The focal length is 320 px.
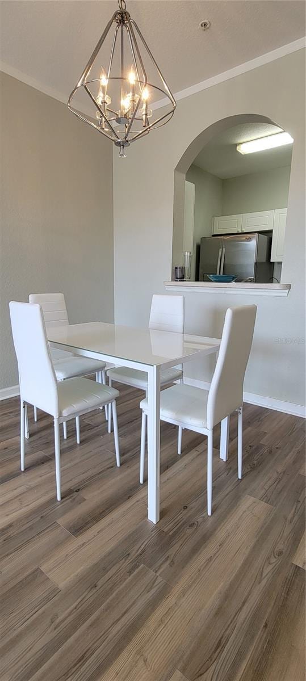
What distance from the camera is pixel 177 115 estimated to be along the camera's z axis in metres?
3.05

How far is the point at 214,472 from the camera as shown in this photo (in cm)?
190

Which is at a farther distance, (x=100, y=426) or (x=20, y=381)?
(x=100, y=426)

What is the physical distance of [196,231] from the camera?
4.80 meters

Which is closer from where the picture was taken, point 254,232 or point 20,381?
point 20,381

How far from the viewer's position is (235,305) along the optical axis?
9.53ft

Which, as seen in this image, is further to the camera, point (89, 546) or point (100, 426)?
point (100, 426)

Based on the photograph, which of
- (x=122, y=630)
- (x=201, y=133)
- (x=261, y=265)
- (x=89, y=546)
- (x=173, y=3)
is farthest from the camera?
(x=261, y=265)

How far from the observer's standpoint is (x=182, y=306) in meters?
2.46

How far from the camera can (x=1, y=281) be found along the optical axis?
2859 millimetres

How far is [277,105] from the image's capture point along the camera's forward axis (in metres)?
2.45

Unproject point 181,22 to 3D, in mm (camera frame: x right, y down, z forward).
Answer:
(195, -2141, 2178)

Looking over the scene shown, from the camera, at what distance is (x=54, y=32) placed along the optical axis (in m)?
2.28

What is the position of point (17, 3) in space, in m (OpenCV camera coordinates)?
(-0.86, -2.15, 2.06)

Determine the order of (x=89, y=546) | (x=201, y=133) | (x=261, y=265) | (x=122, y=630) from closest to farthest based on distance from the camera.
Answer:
(x=122, y=630) → (x=89, y=546) → (x=201, y=133) → (x=261, y=265)

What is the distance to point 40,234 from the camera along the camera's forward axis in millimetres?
3109

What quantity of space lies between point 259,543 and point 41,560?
0.92 m

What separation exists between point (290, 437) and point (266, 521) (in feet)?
3.01

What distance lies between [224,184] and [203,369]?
3.48 m

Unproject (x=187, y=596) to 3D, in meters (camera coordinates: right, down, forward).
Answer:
(0.13, 0.93, 1.17)

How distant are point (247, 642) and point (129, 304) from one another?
320 centimetres

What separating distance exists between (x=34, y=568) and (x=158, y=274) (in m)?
2.75

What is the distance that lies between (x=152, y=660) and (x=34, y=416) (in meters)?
1.94
